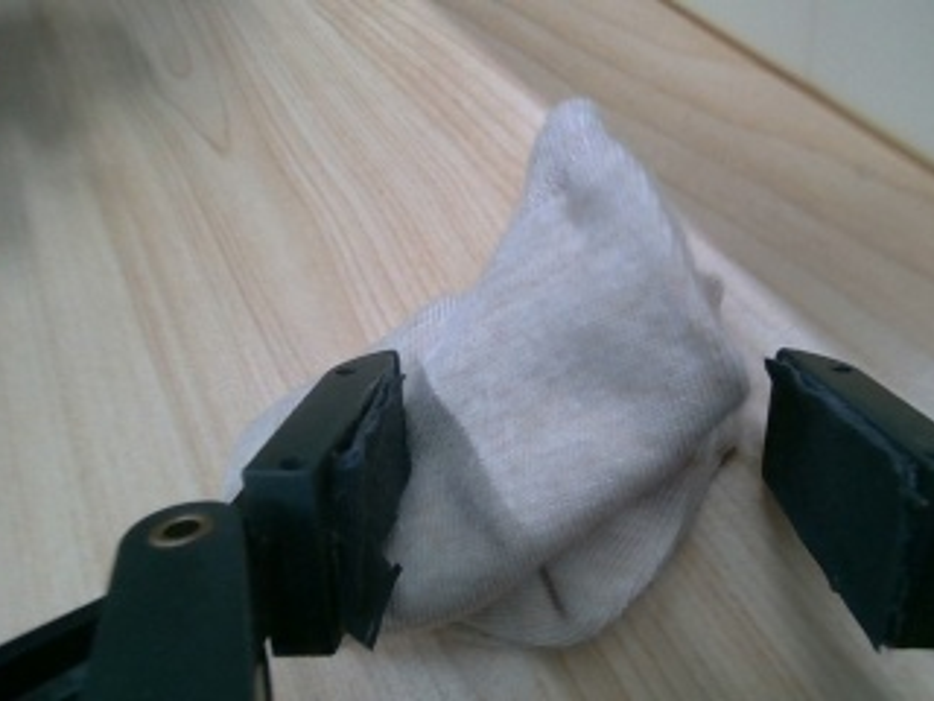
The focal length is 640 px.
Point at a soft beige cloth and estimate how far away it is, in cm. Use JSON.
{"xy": [573, 387], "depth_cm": 8.5}
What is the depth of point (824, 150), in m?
0.13
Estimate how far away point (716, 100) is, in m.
0.15
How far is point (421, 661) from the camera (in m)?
0.11
